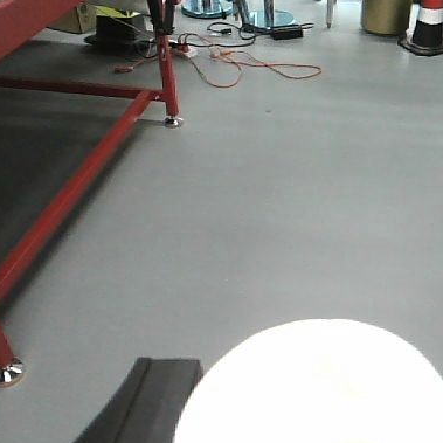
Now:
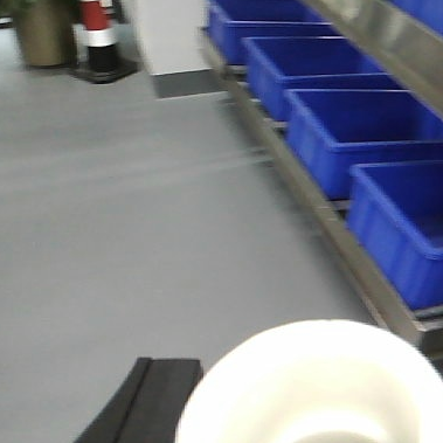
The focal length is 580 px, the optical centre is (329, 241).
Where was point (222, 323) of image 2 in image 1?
[329, 258]
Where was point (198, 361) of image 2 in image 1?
on the gripper
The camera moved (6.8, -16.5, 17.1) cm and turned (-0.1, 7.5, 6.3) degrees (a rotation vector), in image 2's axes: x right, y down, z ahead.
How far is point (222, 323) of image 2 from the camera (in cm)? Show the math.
Match in image 1: (329, 258)
Lens distortion: small
Without the rotation = (329, 258) rotated by (0.1, -7.5, -6.3) degrees = (255, 261)
Disparity in y = 261 - 323 = -62 px
Pixels from centre = 261 - 241 = 20 px
Depth = (focal length * move down - pixels from centre * move ahead) / disparity = (580 * (-16.5) - 20 * 17.1) / (-62) = (-9570 - 342) / (-62) = -9912 / (-62) = 159.9 cm
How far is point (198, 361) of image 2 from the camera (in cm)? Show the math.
Match in image 1: it moves with the camera, so can't triangulate
Depth ≈ 11.5 cm
